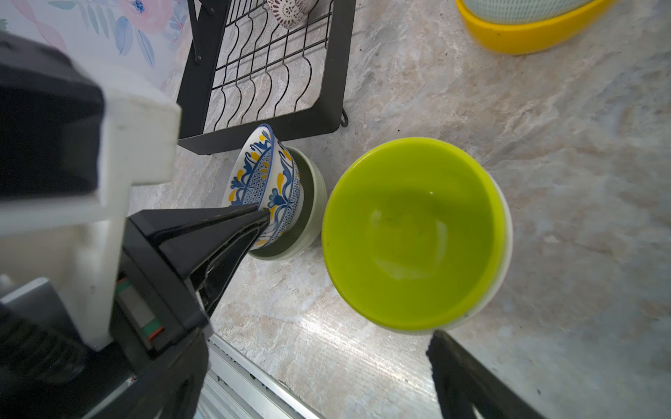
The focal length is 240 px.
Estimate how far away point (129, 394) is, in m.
0.059
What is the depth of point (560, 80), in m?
0.194
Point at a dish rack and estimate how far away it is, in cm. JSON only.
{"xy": [264, 73], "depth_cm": 39.7}
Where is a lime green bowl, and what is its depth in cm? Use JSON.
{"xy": [418, 237], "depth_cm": 18.6}
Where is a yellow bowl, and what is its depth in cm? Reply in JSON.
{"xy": [527, 38], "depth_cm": 17.1}
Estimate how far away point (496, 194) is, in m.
0.128
